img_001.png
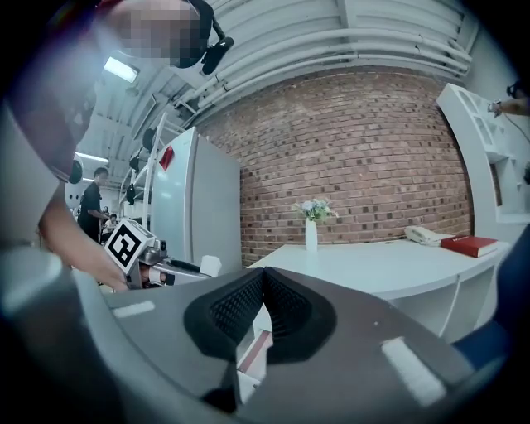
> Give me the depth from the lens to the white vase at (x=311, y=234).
approximately 71.8 cm
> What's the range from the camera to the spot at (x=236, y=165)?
approximately 108.2 cm
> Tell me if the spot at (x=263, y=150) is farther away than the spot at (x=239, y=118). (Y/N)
N
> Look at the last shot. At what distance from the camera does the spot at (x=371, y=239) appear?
approximately 69.6 cm
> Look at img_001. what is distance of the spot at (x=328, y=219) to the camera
approximately 84.4 cm
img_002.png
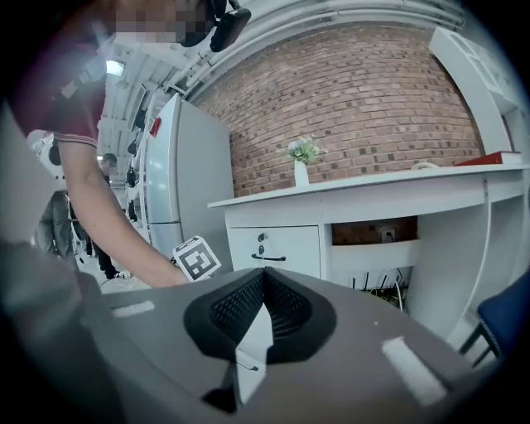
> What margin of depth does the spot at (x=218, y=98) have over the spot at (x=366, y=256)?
approximately 61.8 cm
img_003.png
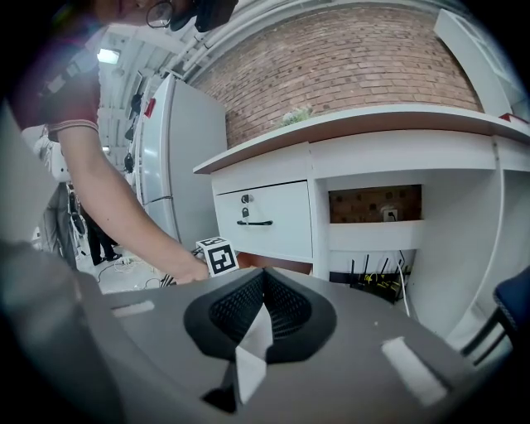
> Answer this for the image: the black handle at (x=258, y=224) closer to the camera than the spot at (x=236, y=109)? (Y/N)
Y
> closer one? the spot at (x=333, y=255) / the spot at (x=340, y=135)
the spot at (x=340, y=135)
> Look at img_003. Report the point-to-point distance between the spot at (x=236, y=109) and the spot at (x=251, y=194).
approximately 109.1 cm
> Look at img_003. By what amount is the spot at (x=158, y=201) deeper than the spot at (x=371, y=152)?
approximately 39.1 cm
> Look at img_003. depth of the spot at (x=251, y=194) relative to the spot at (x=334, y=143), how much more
approximately 11.5 cm
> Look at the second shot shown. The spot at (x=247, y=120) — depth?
approximately 99.7 cm
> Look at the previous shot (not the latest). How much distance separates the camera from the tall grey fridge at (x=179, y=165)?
approximately 61.4 cm
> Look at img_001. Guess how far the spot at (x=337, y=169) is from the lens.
approximately 82.8 cm
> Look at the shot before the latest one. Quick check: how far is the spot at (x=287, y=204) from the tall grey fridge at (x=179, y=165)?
approximately 67.0 cm
